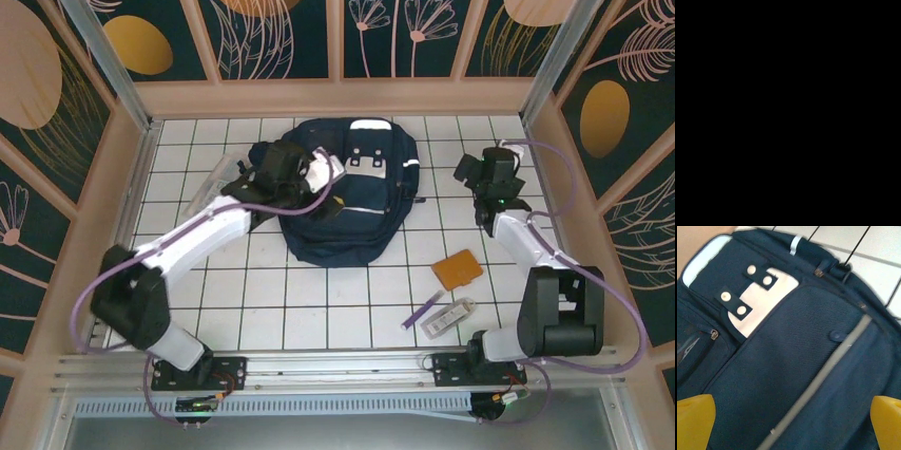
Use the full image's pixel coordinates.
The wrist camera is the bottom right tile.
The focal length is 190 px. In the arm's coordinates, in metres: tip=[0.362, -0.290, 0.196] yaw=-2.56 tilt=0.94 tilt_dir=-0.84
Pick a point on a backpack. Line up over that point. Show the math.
Backpack: pixel (781, 364)
Spot straight below the gripper: (813, 418)
Offset right in the picture ≈ -0.035 m
Offset up in the picture ≈ 0.061 m
Picture right, in the arm's axes = (cos(yaw), sin(yaw)) = (cos(-2.56), sin(-2.56)) = (-0.836, -0.549)
Picture up, in the arm's axes = (-sin(yaw), cos(yaw)) = (0.549, -0.836)
Move = offset right · picture right + offset up · picture up = -0.035 · (-0.836, -0.549) + 0.061 · (0.549, -0.836) = (0.063, -0.032) m
Goal = tip + move = (0.362, -0.290) + (0.063, -0.032) = (0.425, -0.322) m
Length of the move = √(0.063² + (-0.032)²) = 0.071 m
Lined up already (within 0.02 m)? 0.071 ≥ 0.02, so no
